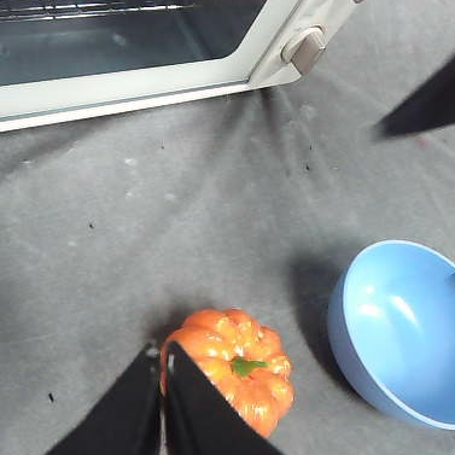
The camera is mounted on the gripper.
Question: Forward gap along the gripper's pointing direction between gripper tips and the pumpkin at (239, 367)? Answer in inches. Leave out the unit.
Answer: 6

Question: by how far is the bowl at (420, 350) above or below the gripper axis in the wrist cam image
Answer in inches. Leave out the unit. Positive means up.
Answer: -7

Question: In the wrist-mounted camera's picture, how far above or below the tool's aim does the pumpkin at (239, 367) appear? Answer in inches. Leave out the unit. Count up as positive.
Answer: -5

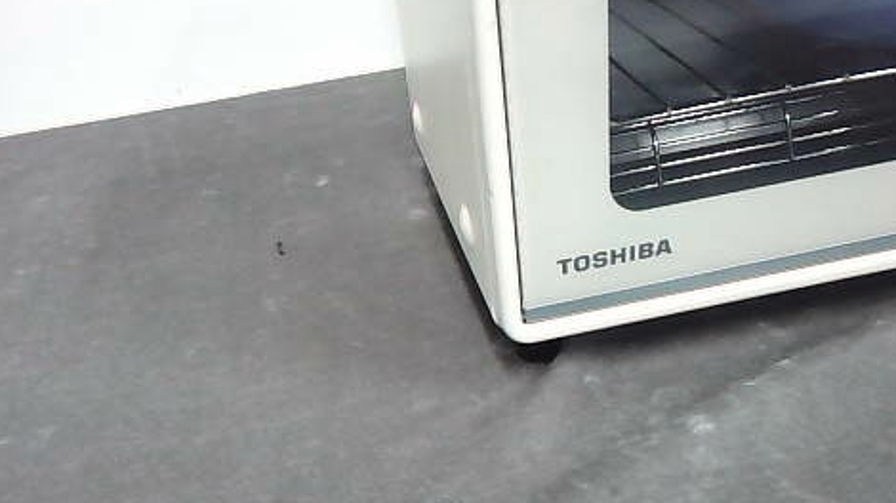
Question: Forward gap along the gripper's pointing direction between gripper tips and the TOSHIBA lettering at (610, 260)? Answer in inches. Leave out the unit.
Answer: 7

